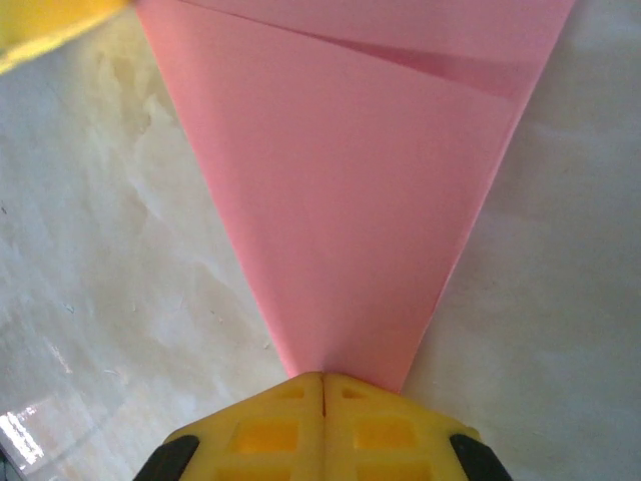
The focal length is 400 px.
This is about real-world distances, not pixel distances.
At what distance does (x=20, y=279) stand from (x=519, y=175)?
0.687 ft

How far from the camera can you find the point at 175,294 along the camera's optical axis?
0.117m

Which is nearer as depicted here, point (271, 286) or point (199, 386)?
point (271, 286)

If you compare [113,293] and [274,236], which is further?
[113,293]

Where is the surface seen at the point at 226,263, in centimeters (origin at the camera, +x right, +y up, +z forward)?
(-2.4, -0.5, 10.2)

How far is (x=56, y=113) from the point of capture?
0.129m

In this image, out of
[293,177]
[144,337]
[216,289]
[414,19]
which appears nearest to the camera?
[414,19]

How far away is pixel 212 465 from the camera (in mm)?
56

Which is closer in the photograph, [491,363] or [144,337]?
[491,363]

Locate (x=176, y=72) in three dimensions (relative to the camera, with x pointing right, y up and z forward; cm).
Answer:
(-3.5, 4.1, 9.4)

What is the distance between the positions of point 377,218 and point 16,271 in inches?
7.32

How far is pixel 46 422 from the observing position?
0.209 meters

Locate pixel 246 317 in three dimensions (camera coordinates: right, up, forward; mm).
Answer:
(-19, -19, 103)

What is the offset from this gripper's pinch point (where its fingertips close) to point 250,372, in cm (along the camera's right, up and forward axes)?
(-2.0, 0.1, 1.4)

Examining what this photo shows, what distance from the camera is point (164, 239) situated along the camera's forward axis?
114mm

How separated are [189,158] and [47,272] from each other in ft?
0.352

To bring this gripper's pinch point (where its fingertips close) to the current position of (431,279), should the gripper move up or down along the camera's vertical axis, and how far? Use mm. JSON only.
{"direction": "up", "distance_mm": 29}

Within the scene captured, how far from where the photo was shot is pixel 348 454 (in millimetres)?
58

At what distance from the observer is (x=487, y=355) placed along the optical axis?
70mm

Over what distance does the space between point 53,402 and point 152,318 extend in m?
0.119

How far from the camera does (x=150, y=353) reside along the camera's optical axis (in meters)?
0.133

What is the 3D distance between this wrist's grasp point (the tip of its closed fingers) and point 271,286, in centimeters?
2.8

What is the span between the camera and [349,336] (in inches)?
3.37

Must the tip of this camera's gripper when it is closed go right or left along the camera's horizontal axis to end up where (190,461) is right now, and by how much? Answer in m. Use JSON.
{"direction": "left", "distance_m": 0.020}

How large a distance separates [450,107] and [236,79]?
0.047 m

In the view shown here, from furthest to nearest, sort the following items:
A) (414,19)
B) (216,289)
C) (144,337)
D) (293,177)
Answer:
(144,337) > (216,289) > (293,177) > (414,19)

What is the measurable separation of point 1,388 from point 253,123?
26.2 cm
